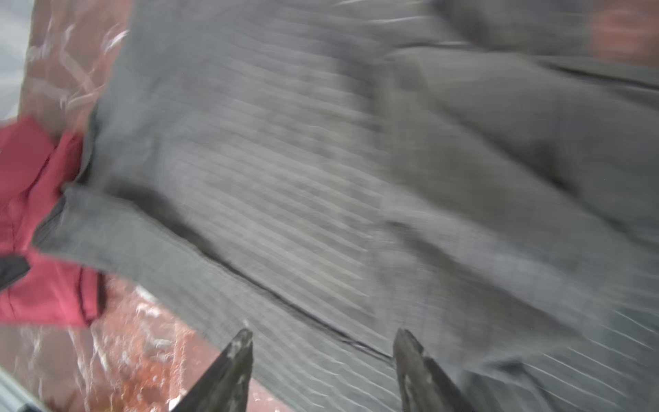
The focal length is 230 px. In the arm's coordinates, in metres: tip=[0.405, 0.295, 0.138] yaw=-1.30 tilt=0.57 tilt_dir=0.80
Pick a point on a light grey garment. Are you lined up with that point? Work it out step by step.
Light grey garment: pixel (390, 178)
Where the gripper would land: (358, 270)
Offset right in the image ≈ 0.027 m
Offset up in the image ≈ 0.076 m
Image right, in the arm's axes = (cos(yaw), sin(yaw)) = (cos(-1.30), sin(-1.30)) = (0.267, -0.964)
Image up, in the arm's axes = (-sin(yaw), cos(yaw)) = (0.964, 0.267)
Move = offset right × image right + offset up × image up = 0.027 × (0.267, -0.964) + 0.076 × (0.964, 0.267) = (0.080, -0.006) m
Target = tip + move = (0.405, 0.295) + (0.080, -0.006) = (0.485, 0.289) m
Length of the move = √(0.080² + (-0.006)²) = 0.080 m
Lined up (within 0.02 m)? 0.080 ≥ 0.02, so no
